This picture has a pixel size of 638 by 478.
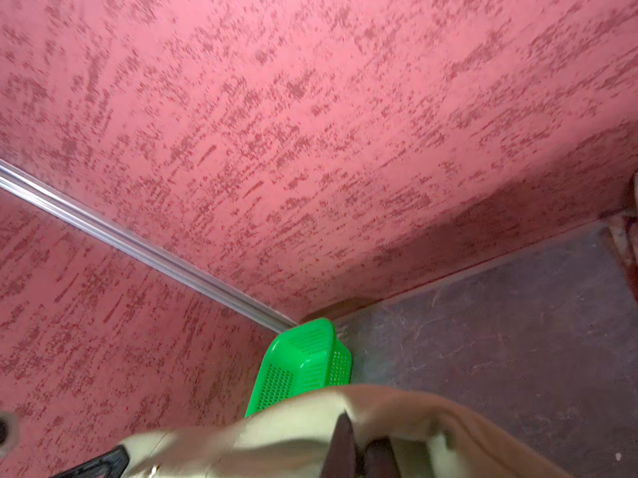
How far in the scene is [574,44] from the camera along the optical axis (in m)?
0.325

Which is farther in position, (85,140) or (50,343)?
(50,343)

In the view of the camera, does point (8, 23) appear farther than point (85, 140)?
No

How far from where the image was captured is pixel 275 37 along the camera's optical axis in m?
0.392

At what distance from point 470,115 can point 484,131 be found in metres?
0.032

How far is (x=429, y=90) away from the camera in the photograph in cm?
39.5

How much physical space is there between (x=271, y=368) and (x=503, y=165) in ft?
2.228

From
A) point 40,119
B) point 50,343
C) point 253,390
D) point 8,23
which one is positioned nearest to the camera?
point 8,23

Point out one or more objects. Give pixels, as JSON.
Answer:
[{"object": "green mesh basket", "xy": [301, 363]}]

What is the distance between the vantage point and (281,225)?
654 millimetres

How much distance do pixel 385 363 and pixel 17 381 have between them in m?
0.640

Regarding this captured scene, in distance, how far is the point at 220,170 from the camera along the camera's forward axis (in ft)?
1.893

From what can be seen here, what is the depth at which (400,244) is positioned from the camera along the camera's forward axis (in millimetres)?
625

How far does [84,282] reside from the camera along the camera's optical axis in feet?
2.374

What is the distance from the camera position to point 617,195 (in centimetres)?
44.3

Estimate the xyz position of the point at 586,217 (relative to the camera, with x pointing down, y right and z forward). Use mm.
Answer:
(-33, 425, 484)

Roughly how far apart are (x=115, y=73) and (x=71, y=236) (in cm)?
40.2

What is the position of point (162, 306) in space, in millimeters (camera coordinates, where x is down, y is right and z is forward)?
(145, -349, 799)
